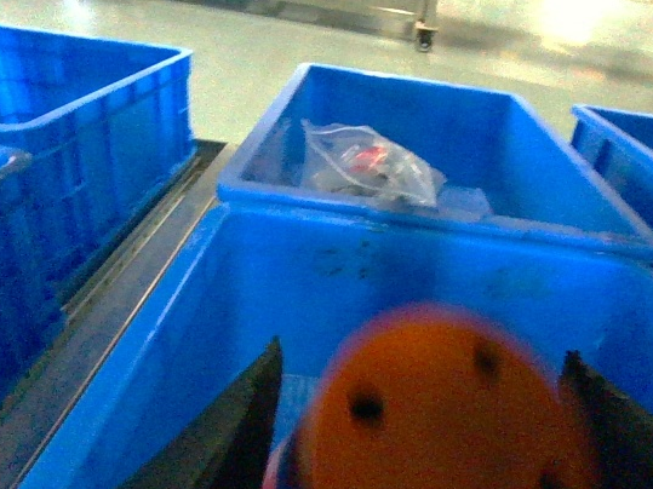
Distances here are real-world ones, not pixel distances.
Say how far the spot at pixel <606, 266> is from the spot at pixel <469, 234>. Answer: 10.3 centimeters
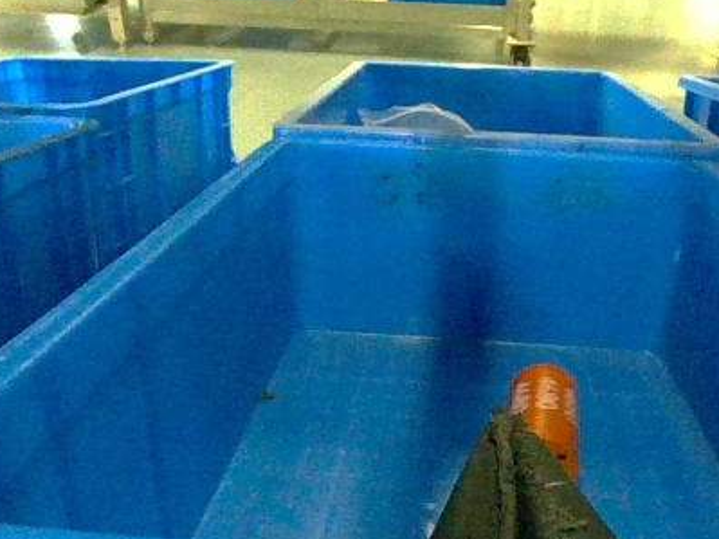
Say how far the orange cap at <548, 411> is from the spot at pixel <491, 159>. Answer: 19.5 centimeters
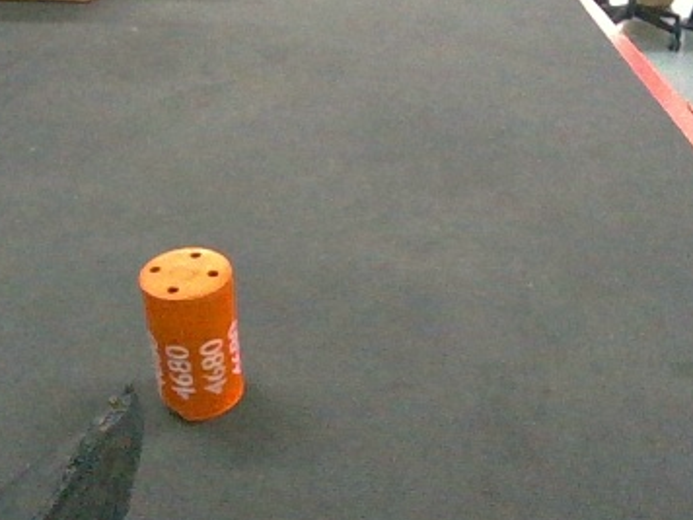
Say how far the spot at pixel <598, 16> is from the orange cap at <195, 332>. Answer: 99.2 centimeters
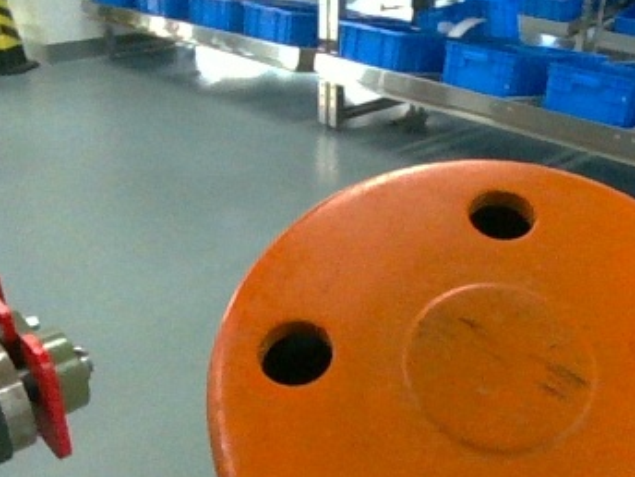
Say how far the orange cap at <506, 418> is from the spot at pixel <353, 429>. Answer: 1.3 centimeters
